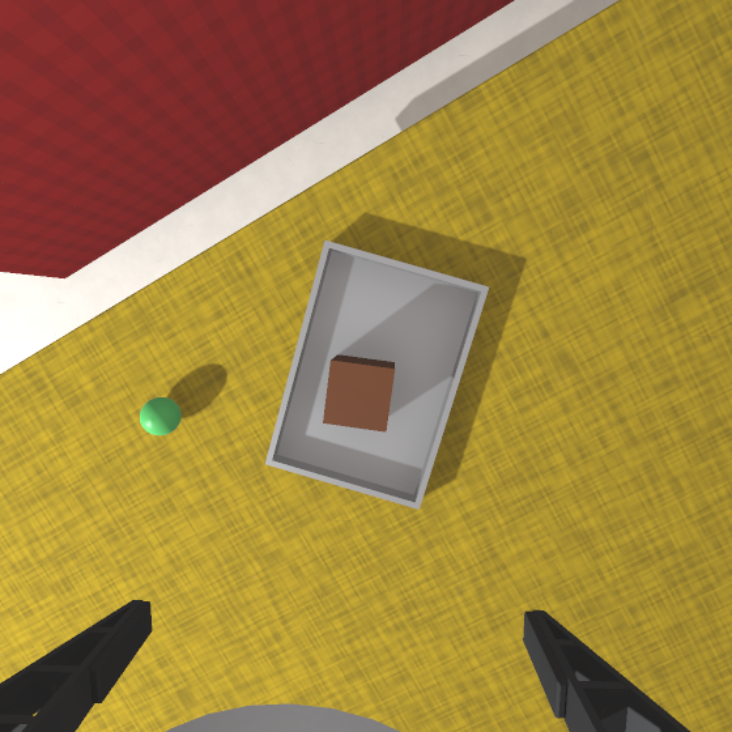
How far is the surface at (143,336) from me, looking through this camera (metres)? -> 0.436 m
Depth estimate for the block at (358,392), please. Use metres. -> 0.375 m
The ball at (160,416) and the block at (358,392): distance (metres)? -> 0.181 m
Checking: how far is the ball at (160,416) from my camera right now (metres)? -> 0.409 m
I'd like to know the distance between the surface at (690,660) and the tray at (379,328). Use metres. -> 0.436 m
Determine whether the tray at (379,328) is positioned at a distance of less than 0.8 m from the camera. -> yes
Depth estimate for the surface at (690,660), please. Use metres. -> 0.445 m
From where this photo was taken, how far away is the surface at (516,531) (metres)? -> 0.439 m
